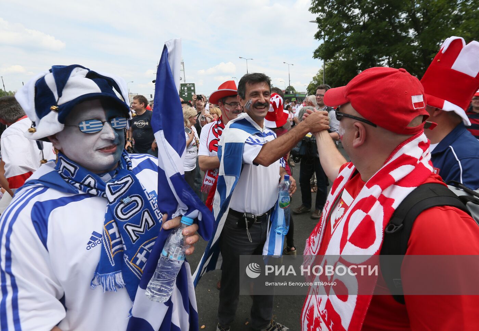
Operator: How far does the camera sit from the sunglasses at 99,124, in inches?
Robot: Close to 30.3 in.
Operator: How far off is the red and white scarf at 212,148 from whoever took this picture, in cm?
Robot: Roughly 190.1 cm from the viewpoint.
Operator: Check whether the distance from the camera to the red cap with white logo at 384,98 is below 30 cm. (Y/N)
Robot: N
